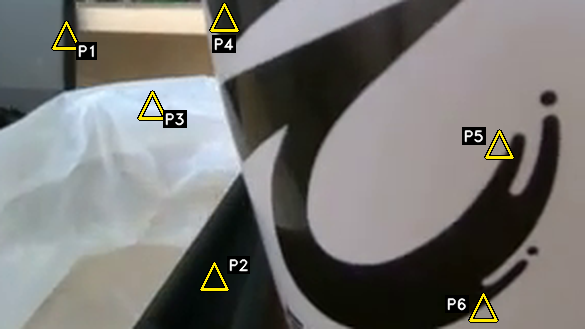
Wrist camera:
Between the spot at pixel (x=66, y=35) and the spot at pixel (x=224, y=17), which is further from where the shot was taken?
The spot at pixel (x=66, y=35)

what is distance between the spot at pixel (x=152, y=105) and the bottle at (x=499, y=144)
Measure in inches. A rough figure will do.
14 inches

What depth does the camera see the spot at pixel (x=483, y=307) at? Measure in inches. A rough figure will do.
3 inches

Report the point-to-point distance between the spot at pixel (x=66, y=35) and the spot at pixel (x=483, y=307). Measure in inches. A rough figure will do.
22 inches

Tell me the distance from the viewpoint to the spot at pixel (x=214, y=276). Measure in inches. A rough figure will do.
4 inches

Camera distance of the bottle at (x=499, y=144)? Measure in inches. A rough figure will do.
2 inches

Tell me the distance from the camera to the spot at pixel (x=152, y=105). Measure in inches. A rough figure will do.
16 inches

